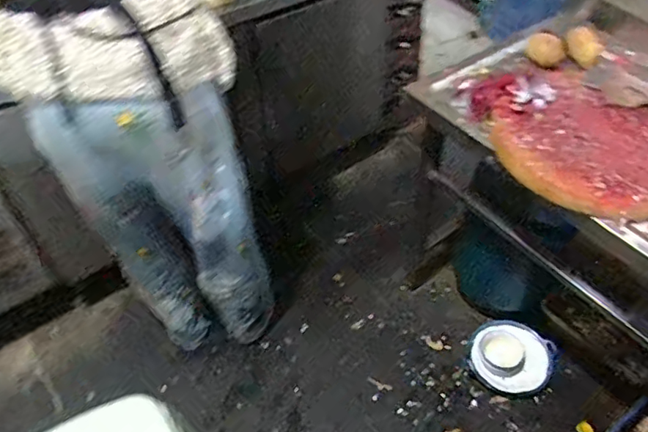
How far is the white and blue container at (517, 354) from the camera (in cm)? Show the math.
Edges: (467, 360), (556, 360)
True size ≈ 27.1 cm
Apparent size = 556 − 467 = 89 px
Focal length ≈ 550 px
Distance = focal length × true size / apparent size = 550 × 27.1 / 89 = 167.5 cm
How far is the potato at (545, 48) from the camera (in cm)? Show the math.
Edges: (524, 51), (566, 51)
True size ≈ 9.8 cm
Apparent size = 566 − 524 = 42 px
Distance = focal length × true size / apparent size = 550 × 9.8 / 42 = 128.3 cm
